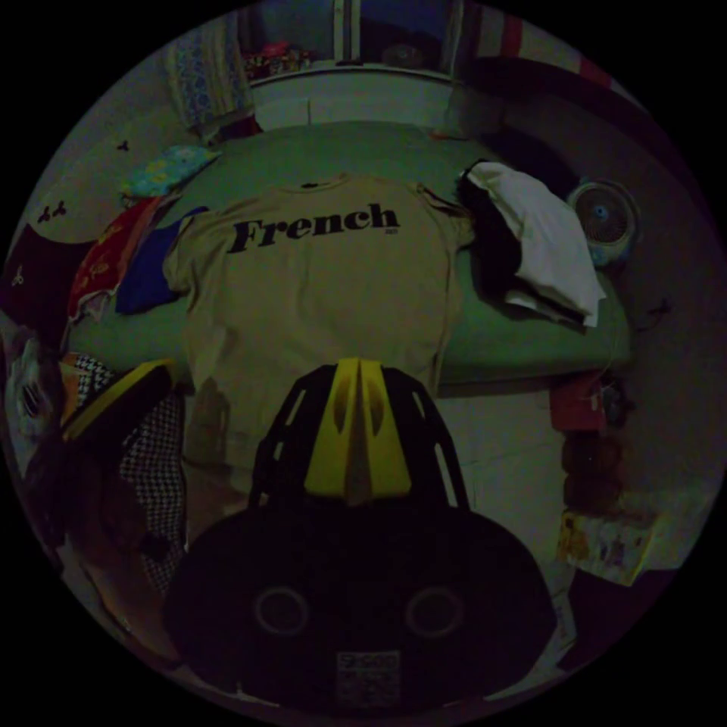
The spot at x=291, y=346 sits 36.3cm from the camera.
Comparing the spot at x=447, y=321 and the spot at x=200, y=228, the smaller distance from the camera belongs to the spot at x=447, y=321.
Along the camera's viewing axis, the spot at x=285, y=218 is 46.1cm out.
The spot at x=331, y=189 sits 50.3cm from the camera.
